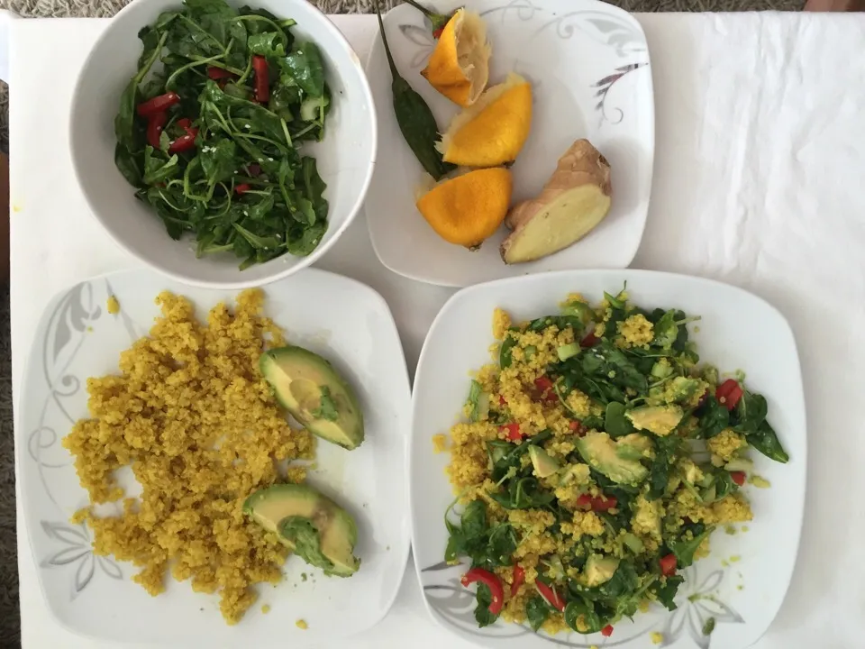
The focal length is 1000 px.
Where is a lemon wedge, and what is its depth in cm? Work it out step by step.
Position in the image: (460, 59)
Endpoints: (454, 102), (468, 11)
Apparent span = sqrt((468 - 454)^2 + (102 - 11)^2) = 92 px
Real span: about 5.7 cm
Distance from the camera = focal length * real span / apparent span = 1000 * 5.7 / 92 = 62.0 cm
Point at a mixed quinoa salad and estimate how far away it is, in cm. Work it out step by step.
Position in the image: (596, 466)
Endpoints: (482, 626), (696, 317)
Apparent span = sqrt((696 - 482)^2 + (626 - 317)^2) = 376 px
Real span: about 23.8 cm
Distance from the camera = focal length * real span / apparent span = 1000 * 23.8 / 376 = 63.3 cm
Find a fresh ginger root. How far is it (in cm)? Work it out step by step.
Position in the image: (560, 206)
Endpoints: (508, 263), (605, 158)
Apparent span = sqrt((605 - 508)^2 + (263 - 158)^2) = 143 px
Real span: about 8.9 cm
Distance from the camera = focal length * real span / apparent span = 1000 * 8.9 / 143 = 62.2 cm
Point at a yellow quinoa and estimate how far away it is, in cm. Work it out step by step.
Position in the image: (190, 452)
Endpoints: (190, 304), (193, 588)
Apparent span = sqrt((193 - 190)^2 + (588 - 304)^2) = 284 px
Real span: about 18.2 cm
Distance from the camera = focal length * real span / apparent span = 1000 * 18.2 / 284 = 64.1 cm
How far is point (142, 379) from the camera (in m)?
0.637
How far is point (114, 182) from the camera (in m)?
0.589
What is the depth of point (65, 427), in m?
0.649
